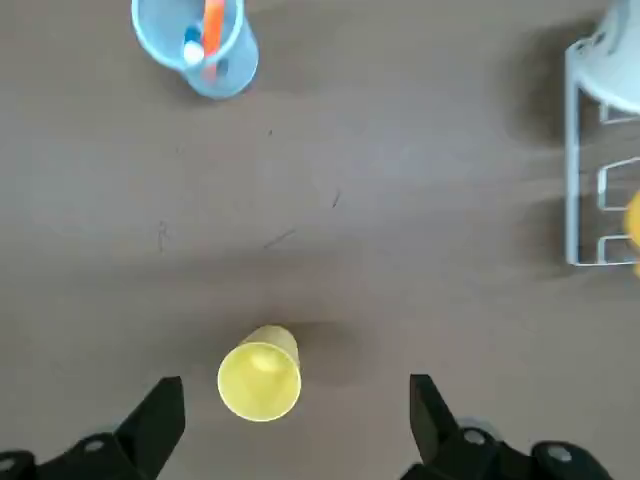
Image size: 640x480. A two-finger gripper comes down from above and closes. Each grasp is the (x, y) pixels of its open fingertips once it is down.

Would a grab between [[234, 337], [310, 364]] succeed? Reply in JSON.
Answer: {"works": true}

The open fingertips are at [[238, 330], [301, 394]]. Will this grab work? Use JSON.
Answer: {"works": true}

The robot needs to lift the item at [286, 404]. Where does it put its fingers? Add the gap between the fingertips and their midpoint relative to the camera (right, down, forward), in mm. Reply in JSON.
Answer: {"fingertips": [[233, 335], [310, 366]], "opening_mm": 90, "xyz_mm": [-54, 119, 422]}

